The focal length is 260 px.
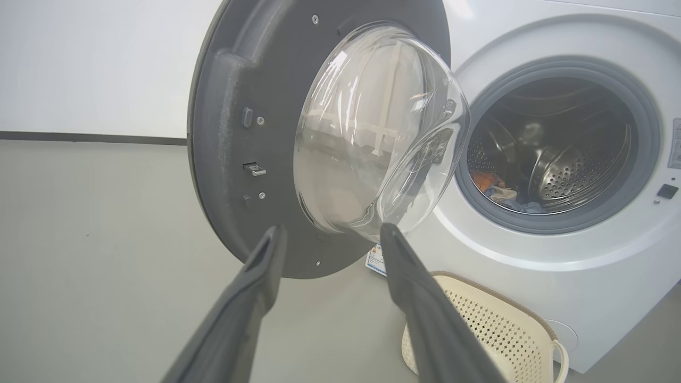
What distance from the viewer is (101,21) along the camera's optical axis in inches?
40.83

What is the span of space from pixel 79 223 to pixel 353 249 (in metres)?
0.888

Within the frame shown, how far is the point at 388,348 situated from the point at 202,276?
48.6 centimetres

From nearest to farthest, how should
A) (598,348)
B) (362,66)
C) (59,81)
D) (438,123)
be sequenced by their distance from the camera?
(362,66) < (438,123) < (598,348) < (59,81)

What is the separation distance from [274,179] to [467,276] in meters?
0.539

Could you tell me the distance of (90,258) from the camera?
2.140ft

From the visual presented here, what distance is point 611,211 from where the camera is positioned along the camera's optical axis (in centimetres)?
43.4

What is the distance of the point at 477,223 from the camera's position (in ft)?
1.854

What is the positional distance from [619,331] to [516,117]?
17.94 inches

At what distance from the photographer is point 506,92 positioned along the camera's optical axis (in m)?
0.458

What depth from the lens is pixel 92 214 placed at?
2.671ft

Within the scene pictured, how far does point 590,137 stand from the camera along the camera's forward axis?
1.406 ft

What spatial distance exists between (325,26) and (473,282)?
0.604 m

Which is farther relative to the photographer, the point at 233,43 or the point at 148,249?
the point at 148,249

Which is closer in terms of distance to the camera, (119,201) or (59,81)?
(119,201)

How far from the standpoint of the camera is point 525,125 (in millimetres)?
493

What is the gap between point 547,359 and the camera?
47.6 cm

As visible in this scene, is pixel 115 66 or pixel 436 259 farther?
pixel 115 66

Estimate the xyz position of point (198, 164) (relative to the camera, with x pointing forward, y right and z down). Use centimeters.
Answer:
(22.3, -12.2, -2.0)

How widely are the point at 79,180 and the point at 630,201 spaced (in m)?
1.619

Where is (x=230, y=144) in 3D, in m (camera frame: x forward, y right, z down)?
(0.213, -0.091, -0.036)

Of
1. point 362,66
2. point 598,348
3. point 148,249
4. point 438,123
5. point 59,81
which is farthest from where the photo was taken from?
point 59,81

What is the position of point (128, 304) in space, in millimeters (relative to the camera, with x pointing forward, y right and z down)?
(565, -474, 260)
